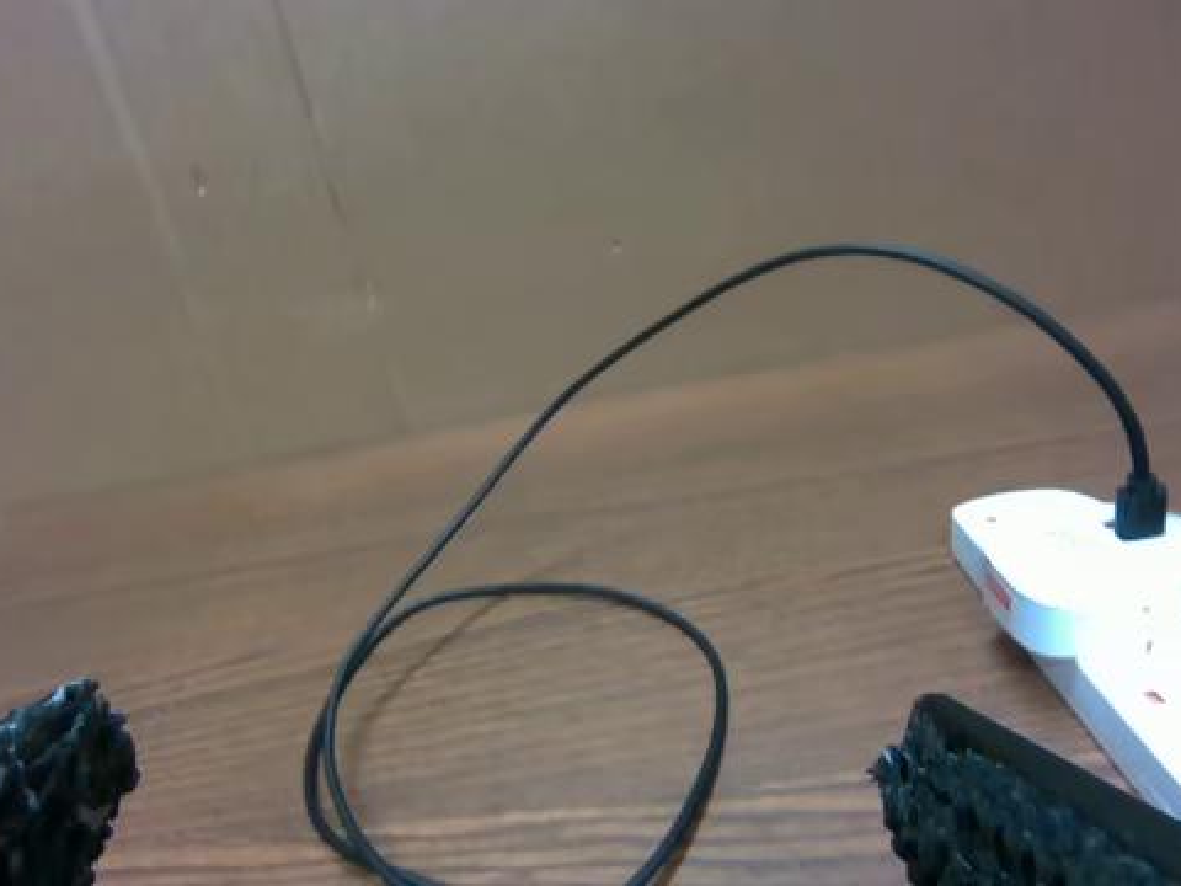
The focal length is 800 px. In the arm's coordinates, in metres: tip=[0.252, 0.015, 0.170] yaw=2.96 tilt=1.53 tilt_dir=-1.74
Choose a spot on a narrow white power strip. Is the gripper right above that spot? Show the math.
Narrow white power strip: pixel (1140, 653)
Spot straight below the gripper: below the image
Offset right in the image ≈ 0.182 m
Offset up in the image ≈ 0.141 m
Image right, in the arm's axes = (cos(yaw), sin(yaw)) = (cos(2.96), sin(2.96)) = (-0.984, 0.181)
Image up, in the arm's axes = (-sin(yaw), cos(yaw)) = (-0.181, -0.984)
Move = offset right × image right + offset up × image up = 0.182 × (-0.984, 0.181) + 0.141 × (-0.181, -0.984) = (-0.205, -0.106) m
Target = tip + move = (0.252, 0.015) + (-0.205, -0.106) = (0.047, -0.091) m
Distance to move = √((-0.205)² + (-0.106)²) = 0.231 m
Lined up (within 0.02 m)? 0.231 ≥ 0.02, so no
